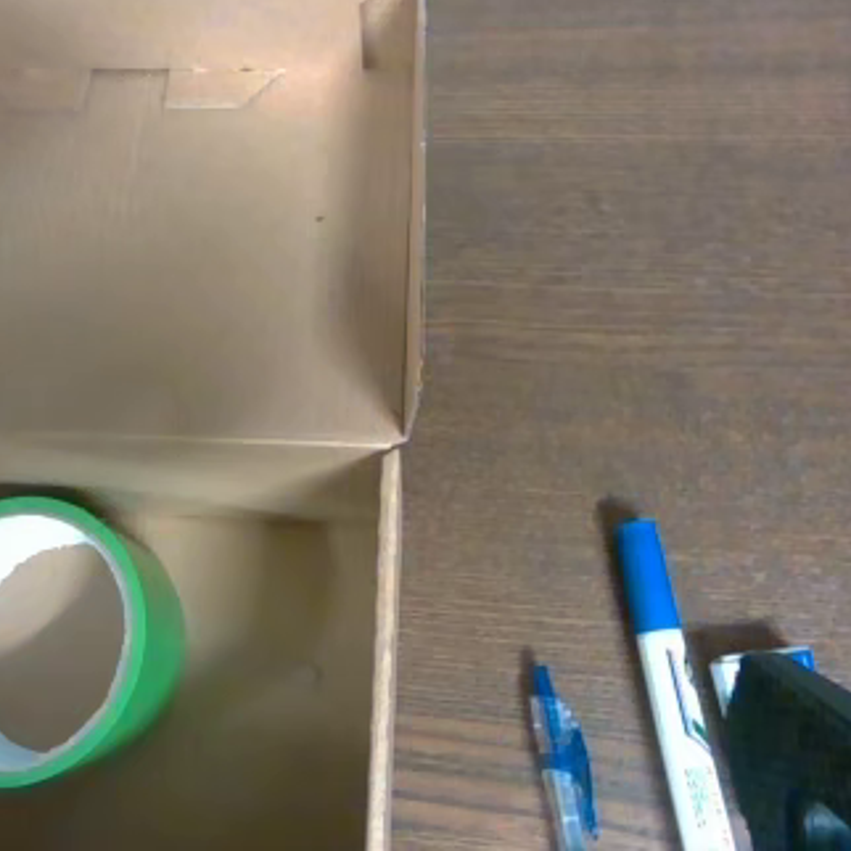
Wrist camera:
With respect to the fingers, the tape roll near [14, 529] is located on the left.
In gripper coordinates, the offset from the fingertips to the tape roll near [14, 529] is 110 millimetres left, 106 millimetres down and 181 millimetres forward.
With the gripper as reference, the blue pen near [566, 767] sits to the right.
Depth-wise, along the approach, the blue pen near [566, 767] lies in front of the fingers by 132 millimetres.
